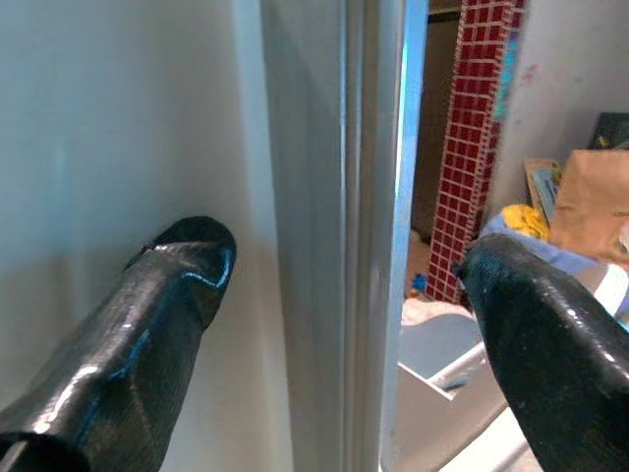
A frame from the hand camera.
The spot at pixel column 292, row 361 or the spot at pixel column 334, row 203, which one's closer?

Pretty sure it's the spot at pixel column 334, row 203.

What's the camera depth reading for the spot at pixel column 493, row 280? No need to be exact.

Roughly 3 inches from the viewpoint.

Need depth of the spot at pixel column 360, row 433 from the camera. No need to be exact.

I'd estimate 5 inches.

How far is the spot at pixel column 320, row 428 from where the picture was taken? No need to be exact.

About 5 inches.

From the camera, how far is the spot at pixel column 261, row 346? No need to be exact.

I'd say 5 inches.

